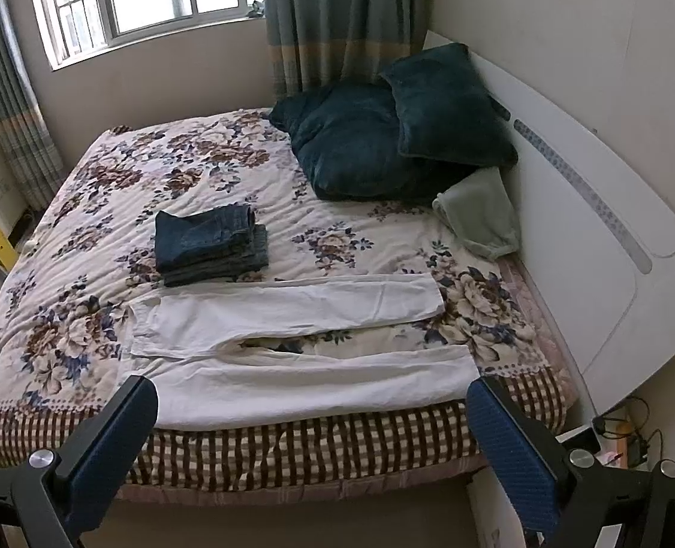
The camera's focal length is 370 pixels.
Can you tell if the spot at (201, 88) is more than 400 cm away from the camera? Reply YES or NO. NO
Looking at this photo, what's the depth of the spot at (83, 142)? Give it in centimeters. around 196.2 cm
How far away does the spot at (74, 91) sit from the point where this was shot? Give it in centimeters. around 168.0 cm
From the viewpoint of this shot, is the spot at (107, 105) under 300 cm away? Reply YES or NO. YES
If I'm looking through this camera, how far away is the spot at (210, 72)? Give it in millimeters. around 1844 mm
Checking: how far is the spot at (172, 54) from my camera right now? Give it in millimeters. around 1703 mm
